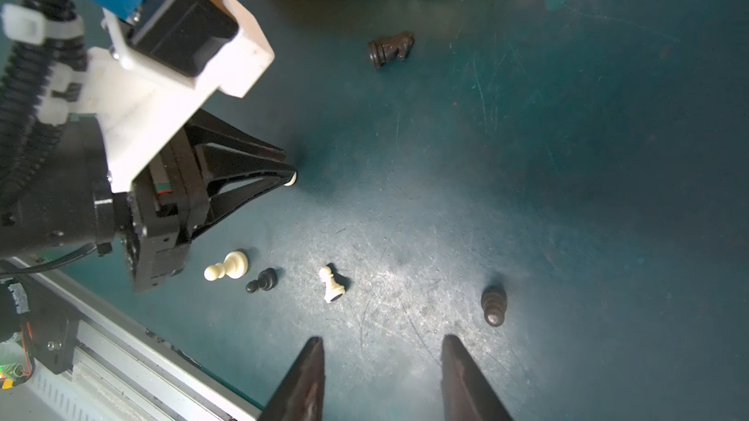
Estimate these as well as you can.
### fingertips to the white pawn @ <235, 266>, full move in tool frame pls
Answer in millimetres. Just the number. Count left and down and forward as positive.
(+118, +88, +141)

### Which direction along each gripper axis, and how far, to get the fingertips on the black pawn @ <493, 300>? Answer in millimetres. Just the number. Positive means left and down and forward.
(-76, +60, +81)

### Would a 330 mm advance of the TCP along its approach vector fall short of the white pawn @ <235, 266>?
no

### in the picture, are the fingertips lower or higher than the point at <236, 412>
higher

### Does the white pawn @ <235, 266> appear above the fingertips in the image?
yes

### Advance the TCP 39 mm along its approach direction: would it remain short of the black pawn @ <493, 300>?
yes

